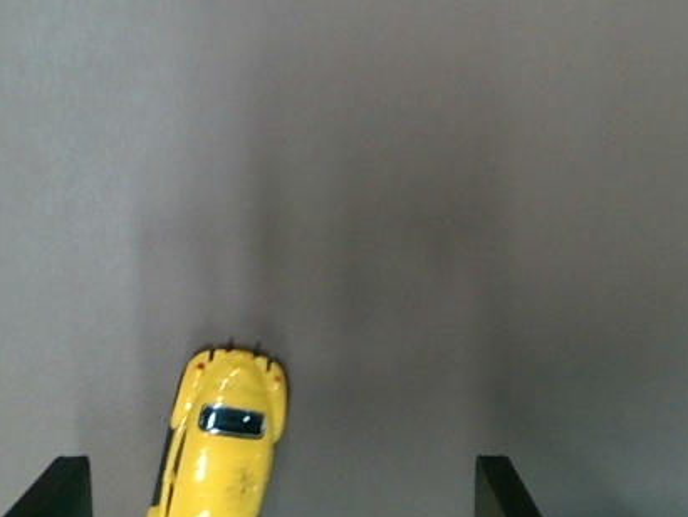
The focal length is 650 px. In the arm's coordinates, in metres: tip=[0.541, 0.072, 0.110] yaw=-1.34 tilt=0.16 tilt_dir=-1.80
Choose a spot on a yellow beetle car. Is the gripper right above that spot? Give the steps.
Yellow beetle car: at (229, 415)
Going straight down, the gripper lands at: (261, 323)
Offset right in the image ≈ -0.015 m
Offset up in the image ≈ -0.028 m
Image right, in the arm's axes = (cos(yaw), sin(yaw)) = (cos(-1.34), sin(-1.34)) = (0.229, -0.973)
Image up, in the arm's axes = (-sin(yaw), cos(yaw)) = (0.973, 0.229)
Move = offset right × image right + offset up × image up = -0.015 × (0.229, -0.973) + (-0.028) × (0.973, 0.229) = (-0.031, 0.008) m
New position = tip + move = (0.541, 0.072) + (-0.031, 0.008) = (0.510, 0.080) m
Distance to move = √((-0.031)² + 0.008²) = 0.032 m
Lined up (within 0.02 m)? 0.032 ≥ 0.02, so no
